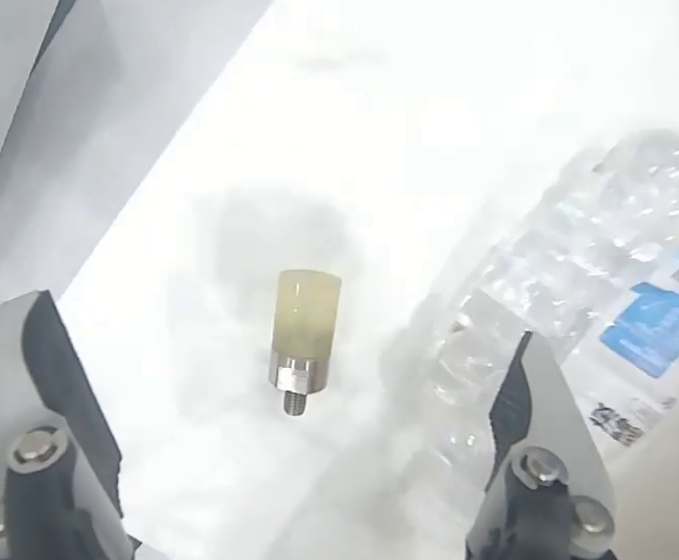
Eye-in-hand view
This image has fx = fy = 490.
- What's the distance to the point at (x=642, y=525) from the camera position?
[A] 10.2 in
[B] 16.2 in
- A
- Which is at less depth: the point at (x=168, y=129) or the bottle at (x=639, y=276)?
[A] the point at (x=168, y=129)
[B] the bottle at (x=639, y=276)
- B
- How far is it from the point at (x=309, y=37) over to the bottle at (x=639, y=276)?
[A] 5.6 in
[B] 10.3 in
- A
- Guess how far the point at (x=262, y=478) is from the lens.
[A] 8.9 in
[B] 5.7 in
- A
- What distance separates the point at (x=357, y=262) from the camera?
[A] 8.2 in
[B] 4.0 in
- A
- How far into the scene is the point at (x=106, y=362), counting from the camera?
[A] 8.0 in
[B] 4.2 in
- A
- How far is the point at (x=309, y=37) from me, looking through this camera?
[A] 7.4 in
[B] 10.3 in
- A
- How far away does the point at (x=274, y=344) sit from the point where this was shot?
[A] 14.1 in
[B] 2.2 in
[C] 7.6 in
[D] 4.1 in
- C
